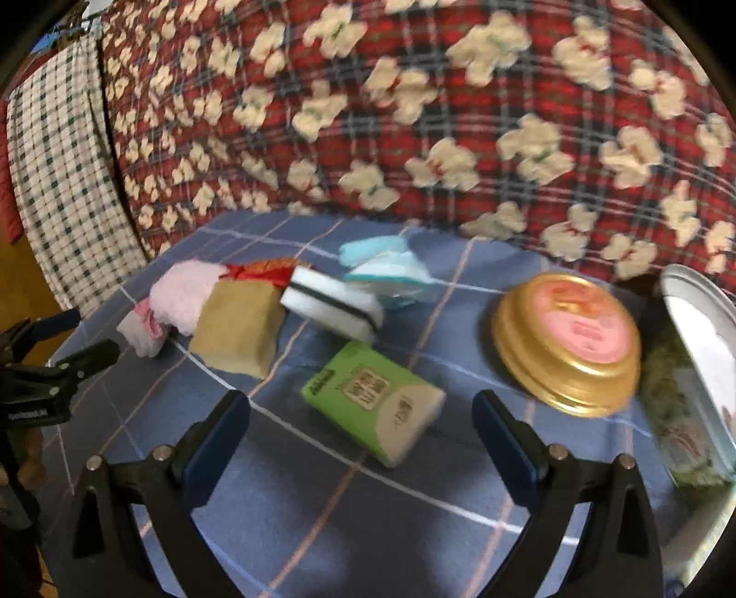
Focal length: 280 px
Query: If the photo were rotated 90 degrees clockwise, would the pink lid at (570, 345) appear below or above the green tissue pack at (372, 400)?
A) above
B) below
Result: B) below
Query: If the photo were rotated 180 degrees, which side would the pink lid at (570, 345) end up on, left or right?
A) right
B) left
Result: B) left
